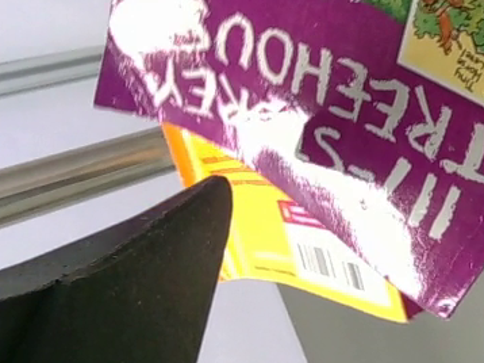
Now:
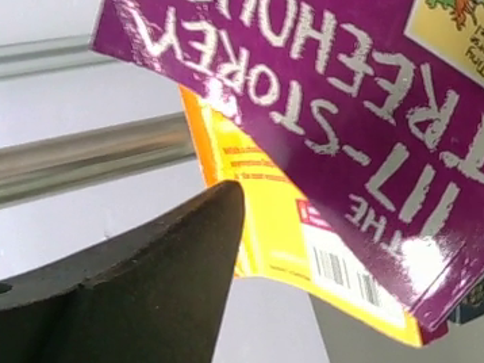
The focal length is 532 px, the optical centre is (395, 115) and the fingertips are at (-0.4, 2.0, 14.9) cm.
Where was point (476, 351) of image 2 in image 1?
[457, 331]
